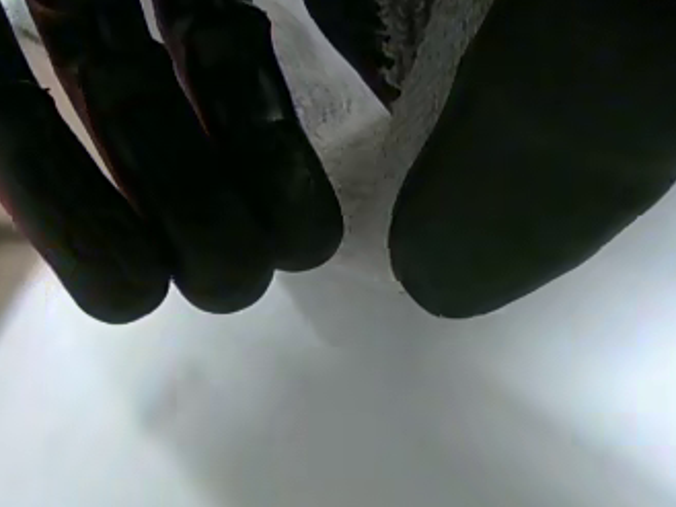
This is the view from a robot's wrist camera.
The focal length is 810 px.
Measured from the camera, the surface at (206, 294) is 12.8cm away.
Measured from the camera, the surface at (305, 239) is 13.3cm away.
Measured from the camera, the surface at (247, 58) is 13.5cm away.
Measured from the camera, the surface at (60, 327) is 28.3cm away.
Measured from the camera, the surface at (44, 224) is 12.0cm away.
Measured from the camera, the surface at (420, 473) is 22.0cm away.
